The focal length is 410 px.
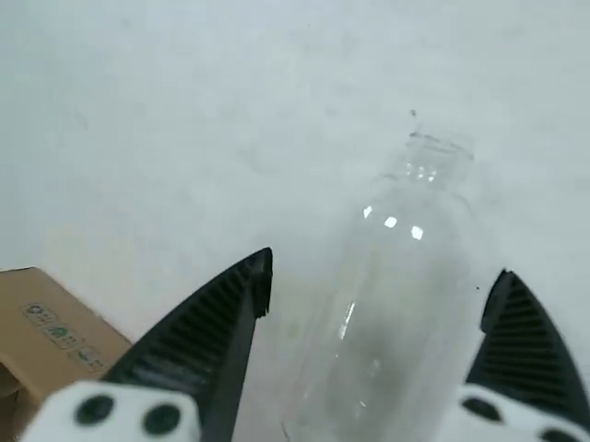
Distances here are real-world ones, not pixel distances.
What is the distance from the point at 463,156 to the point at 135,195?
0.18m

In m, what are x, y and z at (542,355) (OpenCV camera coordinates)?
(0.052, 0.029, 0.090)

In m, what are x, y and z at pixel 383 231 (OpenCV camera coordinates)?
(0.035, 0.004, 0.179)

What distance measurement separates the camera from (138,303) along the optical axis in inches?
9.56

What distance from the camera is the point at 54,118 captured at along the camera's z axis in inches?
10.40

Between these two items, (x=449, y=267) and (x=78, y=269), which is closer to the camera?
(x=449, y=267)

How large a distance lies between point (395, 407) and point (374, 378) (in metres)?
0.01

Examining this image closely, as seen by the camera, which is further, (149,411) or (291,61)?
(291,61)

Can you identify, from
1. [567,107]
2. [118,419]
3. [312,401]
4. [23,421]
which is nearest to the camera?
[118,419]

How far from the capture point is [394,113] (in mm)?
173

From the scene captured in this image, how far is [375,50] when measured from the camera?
17.4 centimetres

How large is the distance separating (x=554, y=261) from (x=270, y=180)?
0.401 ft

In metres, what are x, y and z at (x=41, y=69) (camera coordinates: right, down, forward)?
(-0.169, -0.098, 0.268)

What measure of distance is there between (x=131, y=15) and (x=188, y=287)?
0.507 feet

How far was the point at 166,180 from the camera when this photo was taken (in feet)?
0.75

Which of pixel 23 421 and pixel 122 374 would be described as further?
pixel 23 421

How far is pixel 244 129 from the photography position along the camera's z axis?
20.4 centimetres

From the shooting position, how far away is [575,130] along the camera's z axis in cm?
14.4

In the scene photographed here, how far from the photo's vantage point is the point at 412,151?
0.560ft

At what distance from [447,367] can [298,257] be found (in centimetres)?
7.9

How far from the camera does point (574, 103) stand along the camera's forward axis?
144 mm

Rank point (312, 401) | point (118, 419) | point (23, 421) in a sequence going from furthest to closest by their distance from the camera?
point (23, 421)
point (312, 401)
point (118, 419)

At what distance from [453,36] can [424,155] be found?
46 mm
